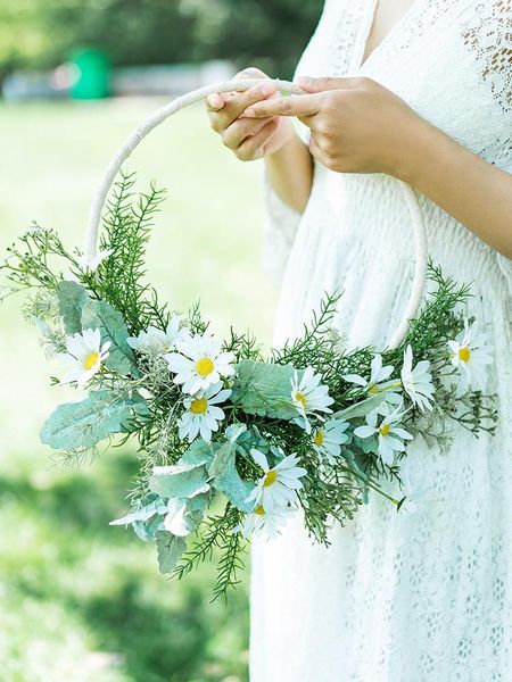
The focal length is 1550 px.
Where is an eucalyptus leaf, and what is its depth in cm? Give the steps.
Pixel: (89, 421)
Endpoints: (41, 438), (142, 400)
Size in the image = sqrt((142 - 41)**2 + (438 - 400)**2) = 108 px
Real size ~ 9.8 cm
Distance from the camera = focal length * real size / size in the image = 1550 * 9.8 / 108 = 140.6 cm
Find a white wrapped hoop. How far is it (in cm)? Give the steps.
Pixel: (246, 85)
Endpoints: (126, 140), (423, 256)
Size in the image = sqrt((423 - 126)**2 + (256 - 140)**2) = 319 px
Real size ~ 30.2 cm
Distance from the camera = focal length * real size / size in the image = 1550 * 30.2 / 319 = 146.7 cm
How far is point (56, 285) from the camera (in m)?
1.44
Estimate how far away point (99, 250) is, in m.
1.48
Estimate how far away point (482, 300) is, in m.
1.56
